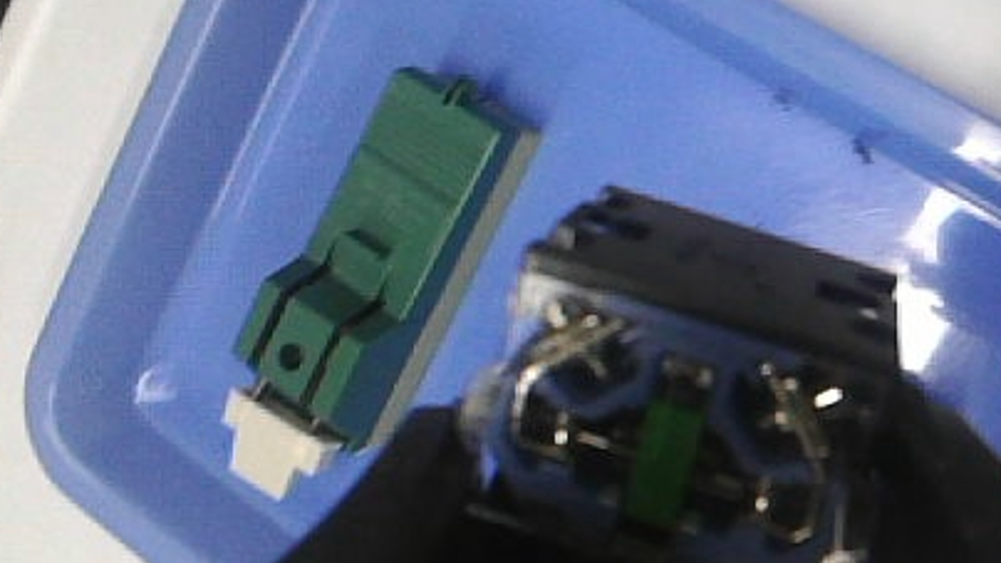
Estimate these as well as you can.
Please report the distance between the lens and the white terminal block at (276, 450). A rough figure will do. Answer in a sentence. Its depth is about 38 cm.
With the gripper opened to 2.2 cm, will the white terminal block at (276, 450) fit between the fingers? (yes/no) No.
